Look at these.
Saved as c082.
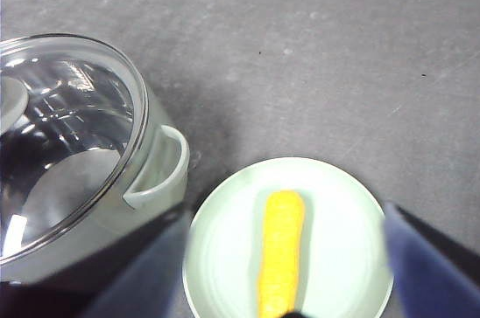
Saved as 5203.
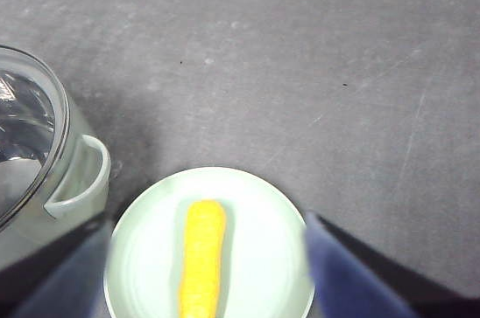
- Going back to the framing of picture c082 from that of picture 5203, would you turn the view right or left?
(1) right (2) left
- (2)
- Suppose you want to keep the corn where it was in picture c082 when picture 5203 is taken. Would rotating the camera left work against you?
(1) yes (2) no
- (2)
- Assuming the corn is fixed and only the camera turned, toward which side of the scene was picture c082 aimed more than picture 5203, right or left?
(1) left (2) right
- (1)
